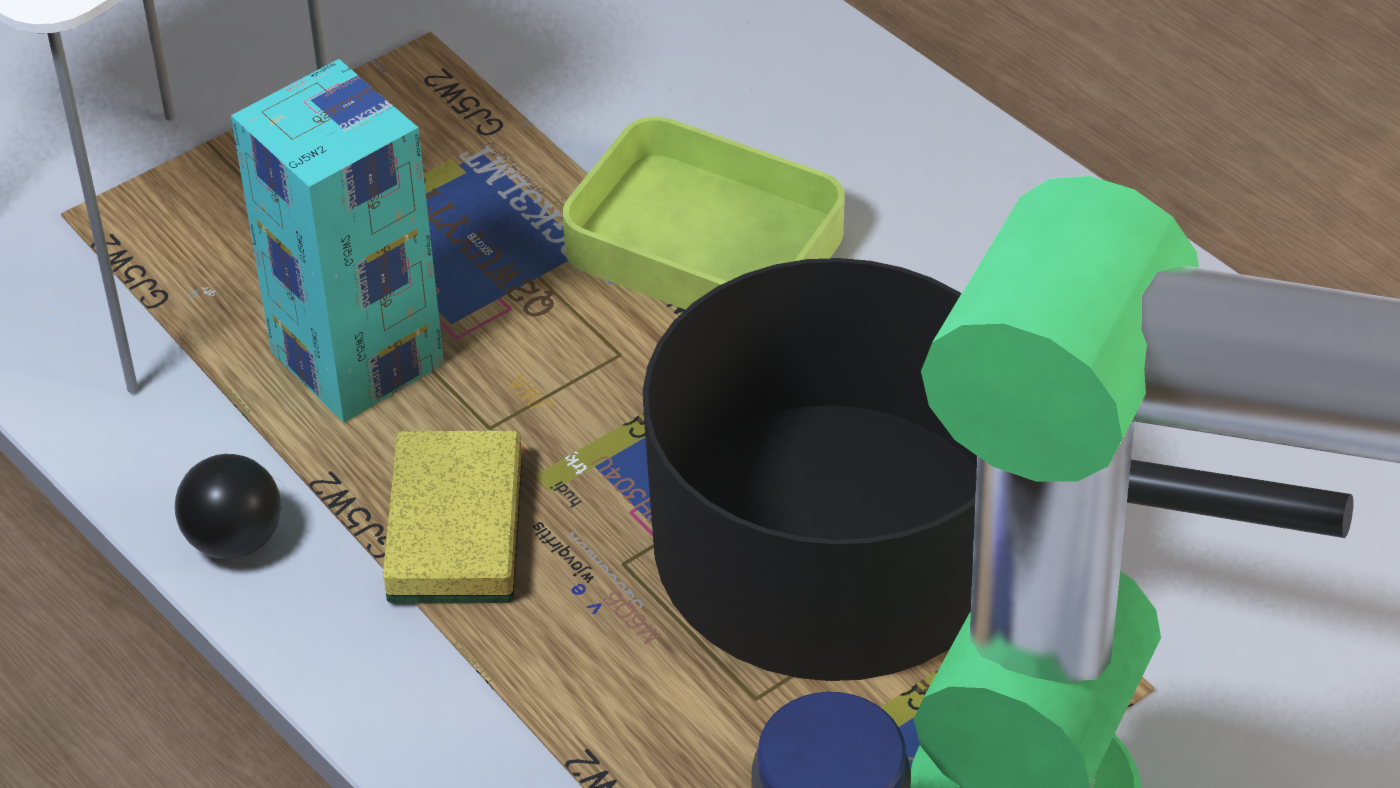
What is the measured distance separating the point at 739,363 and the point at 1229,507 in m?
0.30

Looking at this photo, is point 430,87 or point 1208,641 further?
point 430,87

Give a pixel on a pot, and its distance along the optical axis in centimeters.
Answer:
(844,457), 165.5 centimeters

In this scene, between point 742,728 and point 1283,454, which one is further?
point 1283,454

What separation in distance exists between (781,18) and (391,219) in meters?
0.41

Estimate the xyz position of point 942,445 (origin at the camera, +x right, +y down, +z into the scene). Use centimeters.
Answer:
(13.5, 2.9, 166.0)

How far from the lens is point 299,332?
1.67 m

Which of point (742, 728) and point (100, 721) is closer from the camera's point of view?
point (742, 728)

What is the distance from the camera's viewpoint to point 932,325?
1.61 metres

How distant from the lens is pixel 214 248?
177.8cm

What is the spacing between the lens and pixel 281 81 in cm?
188.3

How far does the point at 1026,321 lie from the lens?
1180 millimetres

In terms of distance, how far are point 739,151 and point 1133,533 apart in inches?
13.70

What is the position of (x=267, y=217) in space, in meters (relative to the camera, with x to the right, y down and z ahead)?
(-0.234, -0.096, 1.616)

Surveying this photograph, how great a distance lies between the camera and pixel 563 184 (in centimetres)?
181.3

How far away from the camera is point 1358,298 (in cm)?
122.1

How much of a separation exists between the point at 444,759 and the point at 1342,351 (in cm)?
54.8

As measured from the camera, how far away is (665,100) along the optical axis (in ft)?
6.13

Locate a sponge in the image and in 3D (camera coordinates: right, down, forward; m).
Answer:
(453, 517), at (-0.132, 0.066, 1.602)
